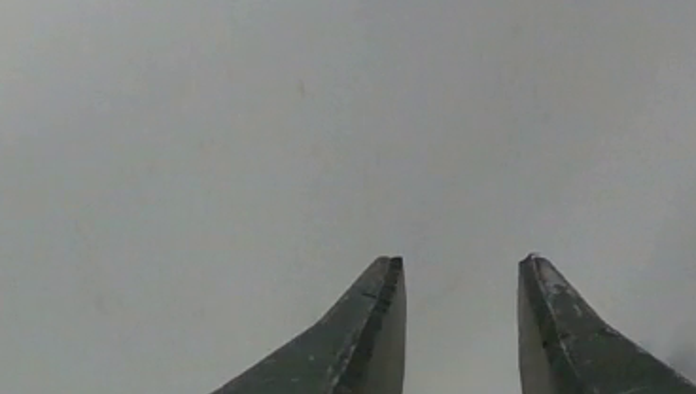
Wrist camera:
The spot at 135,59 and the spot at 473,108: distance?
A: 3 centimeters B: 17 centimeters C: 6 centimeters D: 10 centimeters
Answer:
B
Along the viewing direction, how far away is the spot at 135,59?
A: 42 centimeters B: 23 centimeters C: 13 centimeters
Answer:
A
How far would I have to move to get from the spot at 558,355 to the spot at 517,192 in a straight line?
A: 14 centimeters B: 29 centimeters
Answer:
B
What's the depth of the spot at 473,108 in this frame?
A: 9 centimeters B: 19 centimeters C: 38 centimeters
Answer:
C
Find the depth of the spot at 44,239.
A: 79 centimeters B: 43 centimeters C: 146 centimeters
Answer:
B
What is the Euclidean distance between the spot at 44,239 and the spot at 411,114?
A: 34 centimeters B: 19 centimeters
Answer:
B
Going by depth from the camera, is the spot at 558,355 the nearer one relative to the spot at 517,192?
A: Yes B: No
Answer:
A
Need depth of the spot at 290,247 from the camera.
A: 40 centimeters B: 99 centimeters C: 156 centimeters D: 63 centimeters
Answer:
A
